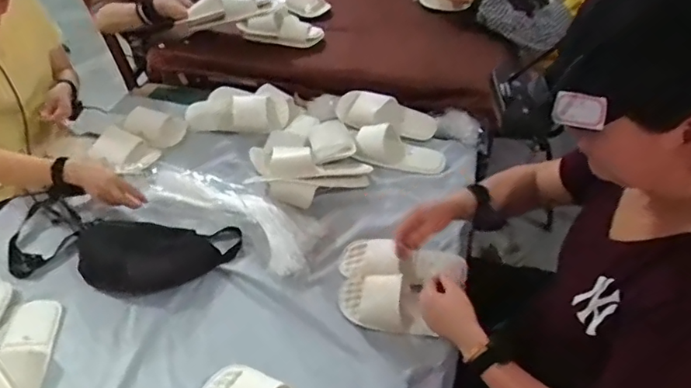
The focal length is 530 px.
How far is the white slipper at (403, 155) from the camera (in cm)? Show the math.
Edge pixels: (355, 139), (446, 160)
Real size across the line of sight ≈ 21.6 cm
Size in the image = √((446 − 355)² + (160 − 139)²) = 93 px
Depth = focal length × real size / size in the image = 530 × 21.6 / 93 = 123.1 cm
